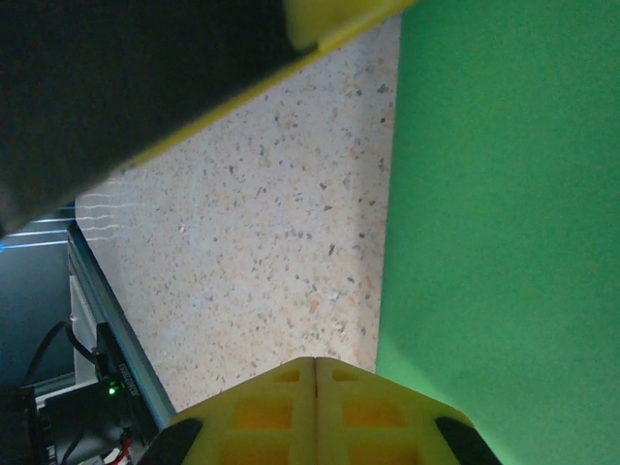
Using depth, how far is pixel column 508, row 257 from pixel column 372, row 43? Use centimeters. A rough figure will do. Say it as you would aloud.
seven centimetres
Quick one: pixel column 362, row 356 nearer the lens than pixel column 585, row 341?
nope
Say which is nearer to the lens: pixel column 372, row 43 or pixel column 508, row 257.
pixel column 508, row 257
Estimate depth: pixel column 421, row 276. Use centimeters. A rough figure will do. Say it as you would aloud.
ten centimetres
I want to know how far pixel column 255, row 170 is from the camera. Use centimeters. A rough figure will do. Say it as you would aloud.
sixteen centimetres
